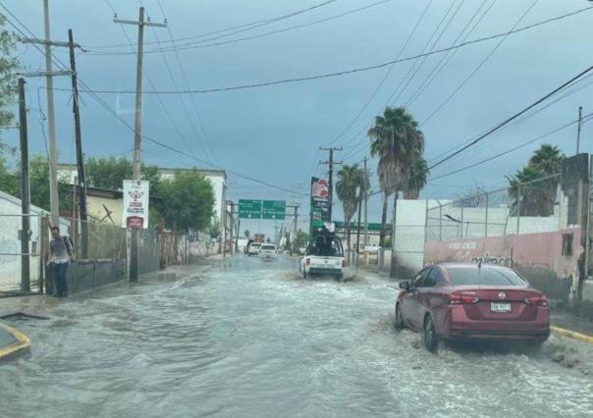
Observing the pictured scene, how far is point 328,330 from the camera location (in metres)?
14.0

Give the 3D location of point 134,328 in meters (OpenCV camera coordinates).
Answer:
(-3.22, 2.37, 13.66)

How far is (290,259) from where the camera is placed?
7738cm

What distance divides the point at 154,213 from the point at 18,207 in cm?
2834

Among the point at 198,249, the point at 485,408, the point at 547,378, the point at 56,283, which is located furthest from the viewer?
the point at 198,249

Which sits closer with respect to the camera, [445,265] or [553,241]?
[445,265]

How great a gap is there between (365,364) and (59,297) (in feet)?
35.7

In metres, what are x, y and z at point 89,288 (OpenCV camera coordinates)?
(-6.46, 2.50, 21.53)

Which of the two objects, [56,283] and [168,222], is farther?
[168,222]

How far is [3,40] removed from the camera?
12.8 metres

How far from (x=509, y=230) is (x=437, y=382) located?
56.9 ft

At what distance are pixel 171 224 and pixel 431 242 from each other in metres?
25.6

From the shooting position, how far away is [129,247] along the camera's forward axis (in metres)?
27.9

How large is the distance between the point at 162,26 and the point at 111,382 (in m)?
23.2

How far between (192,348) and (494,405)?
5.30 metres

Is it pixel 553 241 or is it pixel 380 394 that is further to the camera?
pixel 553 241

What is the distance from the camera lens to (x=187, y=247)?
53.4m

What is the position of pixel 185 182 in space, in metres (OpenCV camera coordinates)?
(-8.81, -2.13, 54.41)

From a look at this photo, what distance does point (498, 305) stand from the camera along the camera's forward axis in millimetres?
10242

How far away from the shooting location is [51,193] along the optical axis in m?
23.3

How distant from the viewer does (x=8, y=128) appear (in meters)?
14.6

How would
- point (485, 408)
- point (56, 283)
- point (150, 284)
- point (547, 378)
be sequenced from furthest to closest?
1. point (150, 284)
2. point (56, 283)
3. point (547, 378)
4. point (485, 408)

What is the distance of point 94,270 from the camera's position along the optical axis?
22.2 metres
